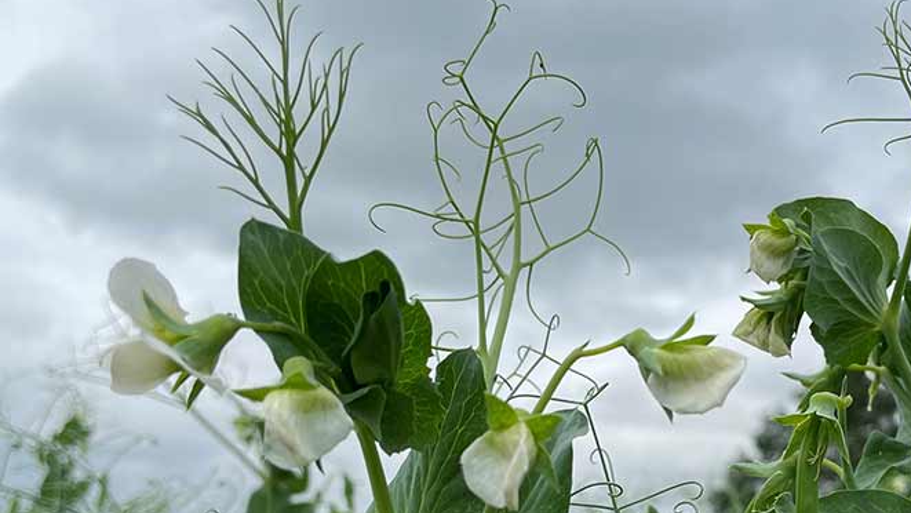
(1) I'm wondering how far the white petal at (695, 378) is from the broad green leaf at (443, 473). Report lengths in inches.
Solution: approximately 3.3 inches
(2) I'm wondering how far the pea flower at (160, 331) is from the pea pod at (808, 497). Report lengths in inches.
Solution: approximately 6.8 inches
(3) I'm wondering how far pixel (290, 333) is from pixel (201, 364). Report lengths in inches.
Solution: approximately 0.9 inches
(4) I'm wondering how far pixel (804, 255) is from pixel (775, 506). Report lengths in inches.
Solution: approximately 3.1 inches
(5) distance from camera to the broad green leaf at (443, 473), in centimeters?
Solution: approximately 48.1 centimeters
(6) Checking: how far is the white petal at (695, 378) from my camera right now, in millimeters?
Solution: approximately 438 millimeters
